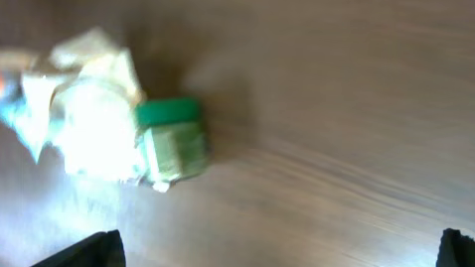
the green-lidded container seen at [173, 140], width
Measure in metres.
About 0.068 m.
what depth is the green-lidded container seen at [173, 140] at
Measure in metres.
About 0.329 m.
Report the point-to-point distance between the green-lidded container seen at [173, 140] and the green lid seen at [171, 111]. Measure in metres.
About 0.034 m.
